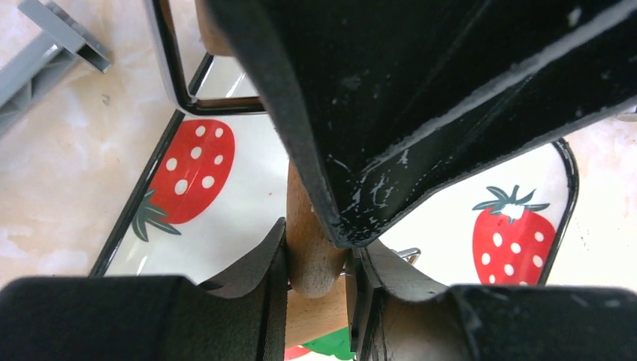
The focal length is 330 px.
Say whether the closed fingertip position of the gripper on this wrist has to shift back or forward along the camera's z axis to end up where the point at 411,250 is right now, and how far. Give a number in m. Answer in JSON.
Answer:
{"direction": "forward", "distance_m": 0.071}

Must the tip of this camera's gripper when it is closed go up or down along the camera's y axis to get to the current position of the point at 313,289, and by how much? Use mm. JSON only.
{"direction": "down", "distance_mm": 22}

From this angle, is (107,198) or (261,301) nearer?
(261,301)

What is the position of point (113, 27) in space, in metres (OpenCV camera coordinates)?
(-0.125, -0.091, 0.191)

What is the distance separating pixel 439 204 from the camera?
0.741 feet

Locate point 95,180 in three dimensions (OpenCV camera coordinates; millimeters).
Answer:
(-133, 0, 187)

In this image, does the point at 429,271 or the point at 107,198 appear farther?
the point at 429,271

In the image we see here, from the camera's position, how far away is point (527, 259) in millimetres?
239

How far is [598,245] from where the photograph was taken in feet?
0.833

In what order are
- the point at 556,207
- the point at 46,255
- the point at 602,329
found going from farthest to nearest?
the point at 556,207 > the point at 46,255 > the point at 602,329

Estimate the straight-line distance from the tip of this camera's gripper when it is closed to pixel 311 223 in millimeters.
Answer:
50

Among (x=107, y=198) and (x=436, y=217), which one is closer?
(x=107, y=198)

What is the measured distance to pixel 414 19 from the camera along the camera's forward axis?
40 mm

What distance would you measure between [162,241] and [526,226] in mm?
251

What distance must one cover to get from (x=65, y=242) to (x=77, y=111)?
76mm

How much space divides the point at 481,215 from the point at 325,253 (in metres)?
0.167

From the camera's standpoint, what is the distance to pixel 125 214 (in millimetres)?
188

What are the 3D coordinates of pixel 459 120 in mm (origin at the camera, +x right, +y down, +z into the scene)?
(23, -10, 56)

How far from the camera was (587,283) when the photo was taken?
25.2 centimetres

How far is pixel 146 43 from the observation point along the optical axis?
0.194 metres

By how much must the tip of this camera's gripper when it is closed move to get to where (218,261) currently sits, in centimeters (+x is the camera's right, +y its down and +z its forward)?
(-6.4, 3.0, 4.9)

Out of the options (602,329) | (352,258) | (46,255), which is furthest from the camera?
(46,255)

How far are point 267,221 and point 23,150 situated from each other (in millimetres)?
143

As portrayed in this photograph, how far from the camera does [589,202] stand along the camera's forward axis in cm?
25.3

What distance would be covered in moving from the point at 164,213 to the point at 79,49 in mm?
95

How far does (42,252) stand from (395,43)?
0.227 metres

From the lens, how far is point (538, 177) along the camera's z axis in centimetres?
24.3
